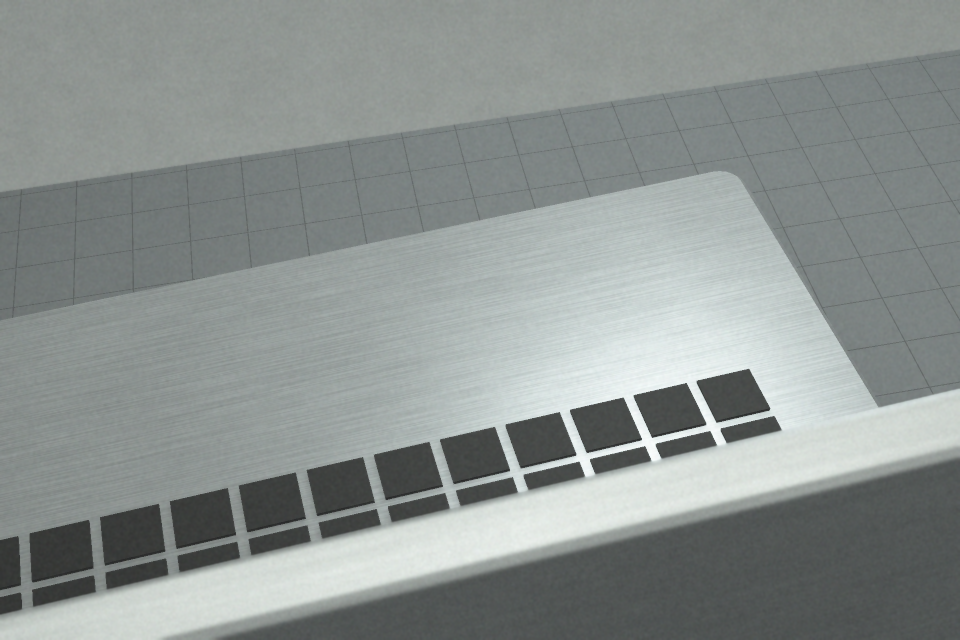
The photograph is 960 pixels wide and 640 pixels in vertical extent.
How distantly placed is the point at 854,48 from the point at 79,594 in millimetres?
1531

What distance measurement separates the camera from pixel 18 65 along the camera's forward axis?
1832mm

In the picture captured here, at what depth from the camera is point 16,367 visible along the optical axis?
17.78 inches

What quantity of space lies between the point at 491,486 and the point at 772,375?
0.09m

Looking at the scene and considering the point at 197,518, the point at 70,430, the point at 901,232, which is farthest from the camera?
the point at 901,232

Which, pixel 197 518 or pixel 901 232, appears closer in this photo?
pixel 197 518

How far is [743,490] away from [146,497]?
0.28m

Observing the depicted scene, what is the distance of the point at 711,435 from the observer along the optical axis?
1.369 ft

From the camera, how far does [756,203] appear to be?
19.25 inches

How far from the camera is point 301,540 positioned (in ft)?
1.31

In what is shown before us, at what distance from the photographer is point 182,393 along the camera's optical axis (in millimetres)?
441

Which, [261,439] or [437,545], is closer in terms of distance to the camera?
[437,545]

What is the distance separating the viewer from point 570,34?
181.8cm

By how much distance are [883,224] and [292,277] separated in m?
0.19

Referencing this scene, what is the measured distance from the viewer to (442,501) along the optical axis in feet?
1.33

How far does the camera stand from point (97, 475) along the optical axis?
42.0cm

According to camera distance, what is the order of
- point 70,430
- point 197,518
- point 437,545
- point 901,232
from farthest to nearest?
point 901,232 > point 70,430 > point 197,518 > point 437,545

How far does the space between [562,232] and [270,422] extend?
0.12m

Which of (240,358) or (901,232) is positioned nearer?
(240,358)

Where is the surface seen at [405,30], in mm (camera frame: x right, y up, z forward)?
(-91, 355, 1842)

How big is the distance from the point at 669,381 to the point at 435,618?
0.899 ft

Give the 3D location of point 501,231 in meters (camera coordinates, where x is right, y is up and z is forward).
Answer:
(0.007, 0.028, 0.484)

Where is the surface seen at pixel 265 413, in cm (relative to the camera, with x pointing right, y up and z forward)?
(-6.2, -2.7, 43.3)
